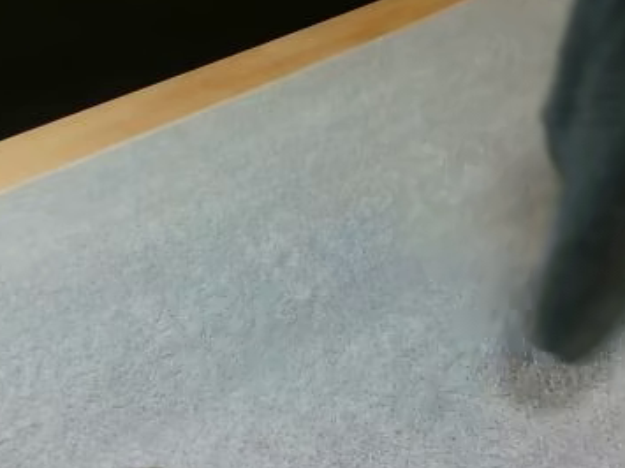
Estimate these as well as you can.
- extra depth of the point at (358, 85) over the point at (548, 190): 11 centimeters.
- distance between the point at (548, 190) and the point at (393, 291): 13 centimeters.
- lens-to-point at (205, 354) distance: 56 centimeters.
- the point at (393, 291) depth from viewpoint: 59 centimeters.
